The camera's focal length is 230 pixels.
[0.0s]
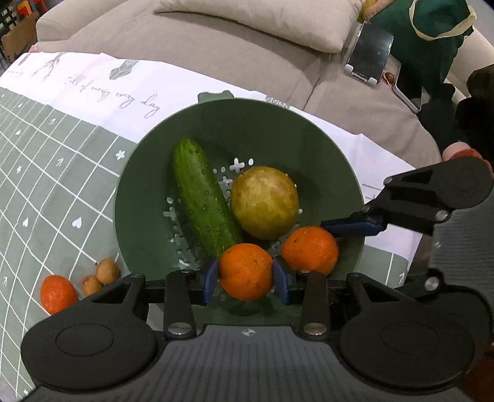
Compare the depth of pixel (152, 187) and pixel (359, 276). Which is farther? Pixel (152, 187)
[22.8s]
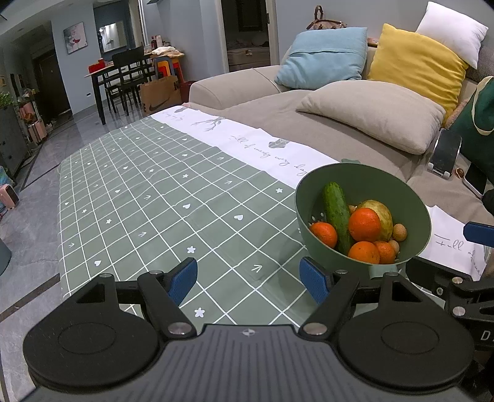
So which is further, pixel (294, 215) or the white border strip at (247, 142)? The white border strip at (247, 142)
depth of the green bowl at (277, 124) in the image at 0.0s 20.4 centimeters
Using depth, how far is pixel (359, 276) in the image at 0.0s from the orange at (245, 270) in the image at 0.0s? 7.2 centimeters
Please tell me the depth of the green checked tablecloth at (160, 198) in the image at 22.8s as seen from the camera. 43.6 centimeters
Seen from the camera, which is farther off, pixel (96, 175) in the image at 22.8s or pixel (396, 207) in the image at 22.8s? Pixel (96, 175) in the image at 22.8s
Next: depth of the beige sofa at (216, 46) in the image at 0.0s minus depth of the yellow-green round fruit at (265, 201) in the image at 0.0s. 15.5 centimeters
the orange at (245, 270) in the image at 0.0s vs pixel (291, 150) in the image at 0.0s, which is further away Pixel (291, 150) in the image at 0.0s
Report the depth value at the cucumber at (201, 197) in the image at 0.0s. 18.4 centimeters
